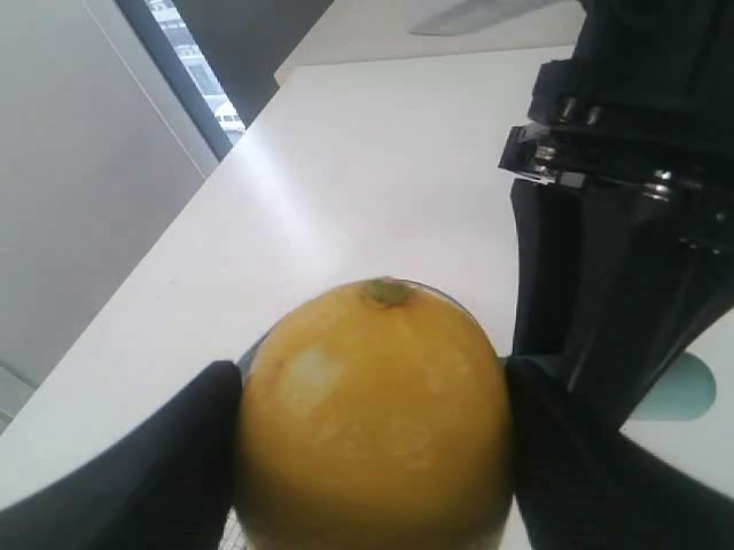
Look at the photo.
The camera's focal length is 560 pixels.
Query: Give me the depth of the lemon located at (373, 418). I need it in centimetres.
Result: ~8.6 cm
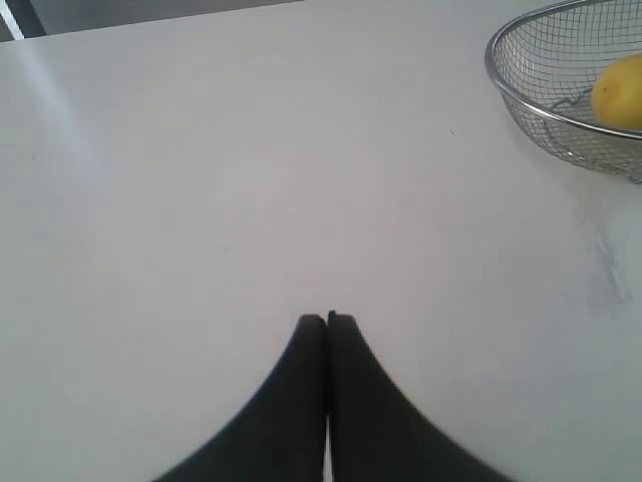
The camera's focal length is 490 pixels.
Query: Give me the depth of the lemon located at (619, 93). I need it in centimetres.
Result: ~35.4 cm
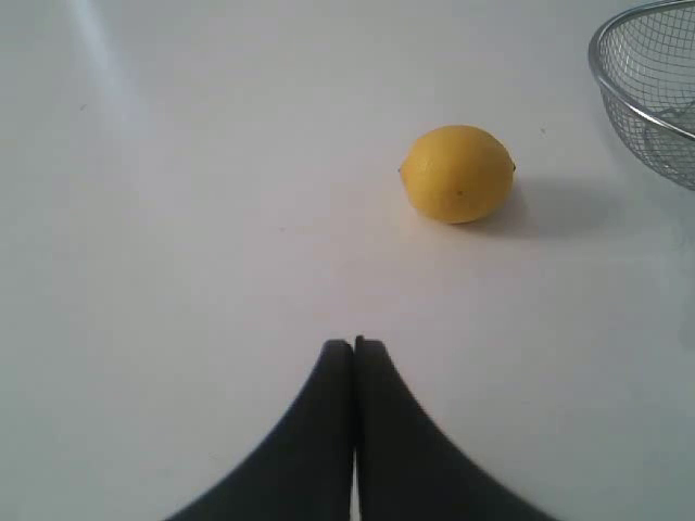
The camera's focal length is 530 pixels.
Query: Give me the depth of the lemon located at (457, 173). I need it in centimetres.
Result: ~28.1 cm
